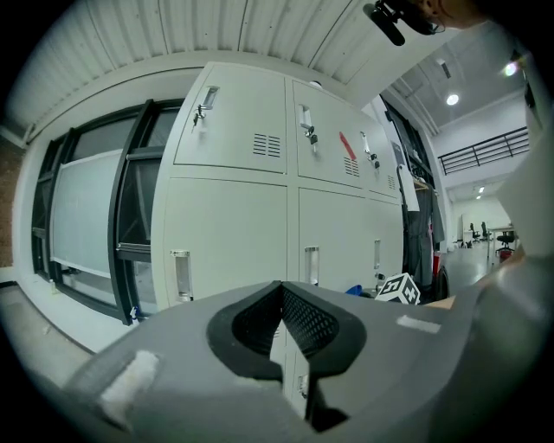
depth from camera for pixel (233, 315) 5.9 cm
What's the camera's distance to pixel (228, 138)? 26.4 cm
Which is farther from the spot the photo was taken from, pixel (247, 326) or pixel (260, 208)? pixel (260, 208)
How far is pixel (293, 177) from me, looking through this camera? 31.0 cm
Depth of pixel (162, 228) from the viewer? 20.5 cm
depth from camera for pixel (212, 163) 24.9 cm
